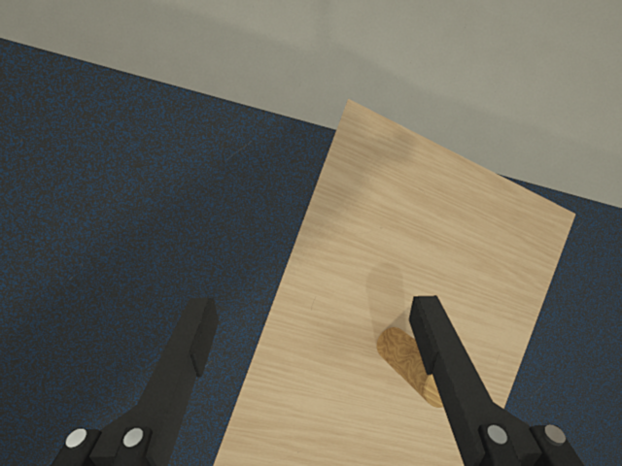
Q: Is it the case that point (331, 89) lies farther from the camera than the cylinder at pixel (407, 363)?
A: Yep
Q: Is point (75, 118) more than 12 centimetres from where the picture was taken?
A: Yep
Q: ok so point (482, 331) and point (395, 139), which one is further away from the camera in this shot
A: Point (482, 331)
